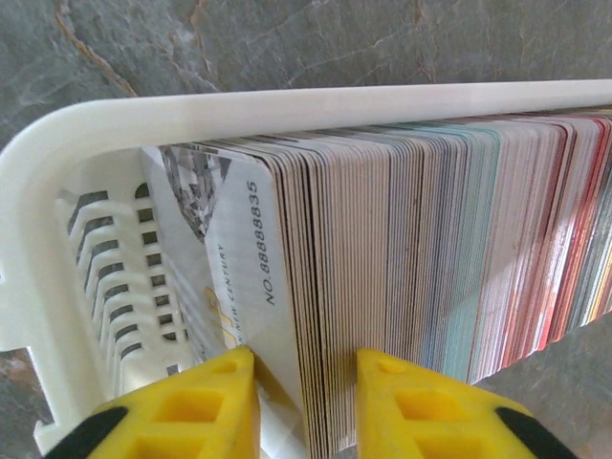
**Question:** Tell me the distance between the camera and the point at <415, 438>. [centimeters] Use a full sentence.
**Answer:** From where the picture was taken, the point at <415, 438> is about 5.7 centimetres away.

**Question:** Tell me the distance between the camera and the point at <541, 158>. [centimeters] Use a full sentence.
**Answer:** From where the picture was taken, the point at <541, 158> is about 9.7 centimetres away.

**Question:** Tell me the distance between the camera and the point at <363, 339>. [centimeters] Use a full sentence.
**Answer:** From where the picture was taken, the point at <363, 339> is about 8.7 centimetres away.

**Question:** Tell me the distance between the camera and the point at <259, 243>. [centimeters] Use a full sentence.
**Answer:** From where the picture was taken, the point at <259, 243> is about 7.0 centimetres away.

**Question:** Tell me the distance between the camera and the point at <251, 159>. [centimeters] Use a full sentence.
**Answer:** From where the picture was taken, the point at <251, 159> is about 6.3 centimetres away.

